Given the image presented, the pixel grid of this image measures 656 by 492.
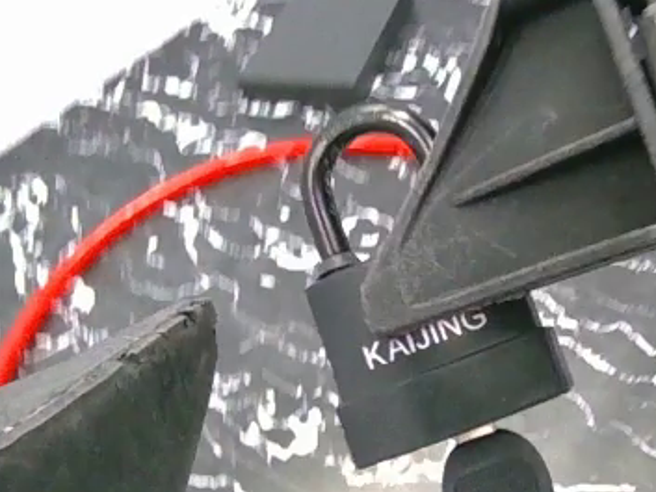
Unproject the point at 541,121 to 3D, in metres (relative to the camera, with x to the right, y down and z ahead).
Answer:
(0.046, -0.027, 0.167)

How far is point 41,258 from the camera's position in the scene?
581 millimetres

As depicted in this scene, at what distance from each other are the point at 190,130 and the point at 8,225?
0.145m

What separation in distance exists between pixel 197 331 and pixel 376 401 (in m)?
0.064

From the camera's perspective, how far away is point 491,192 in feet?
0.570

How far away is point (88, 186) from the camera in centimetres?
62.5

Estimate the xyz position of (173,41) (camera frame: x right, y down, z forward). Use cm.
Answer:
(-13.4, -18.3, 74.4)

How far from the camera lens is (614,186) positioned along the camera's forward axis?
0.157 m

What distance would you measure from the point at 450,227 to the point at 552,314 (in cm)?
29.3

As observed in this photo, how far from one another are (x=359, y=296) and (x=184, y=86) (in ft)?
1.736

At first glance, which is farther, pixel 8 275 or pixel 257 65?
pixel 257 65

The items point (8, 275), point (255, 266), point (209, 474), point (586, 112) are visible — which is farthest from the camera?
point (8, 275)

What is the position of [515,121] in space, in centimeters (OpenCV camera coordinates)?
(4.1, -2.7, 17.1)

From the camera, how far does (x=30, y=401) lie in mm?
101

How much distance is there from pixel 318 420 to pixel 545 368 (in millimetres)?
275

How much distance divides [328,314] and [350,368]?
0.57 inches

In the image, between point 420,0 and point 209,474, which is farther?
point 420,0

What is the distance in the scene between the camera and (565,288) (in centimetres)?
46.1

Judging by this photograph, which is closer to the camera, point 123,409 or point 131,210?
point 123,409

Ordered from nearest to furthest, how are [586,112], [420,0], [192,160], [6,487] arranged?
[6,487]
[586,112]
[192,160]
[420,0]

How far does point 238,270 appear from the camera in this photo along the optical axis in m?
0.531

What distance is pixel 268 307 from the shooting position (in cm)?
50.6

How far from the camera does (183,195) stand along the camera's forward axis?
59.5 cm
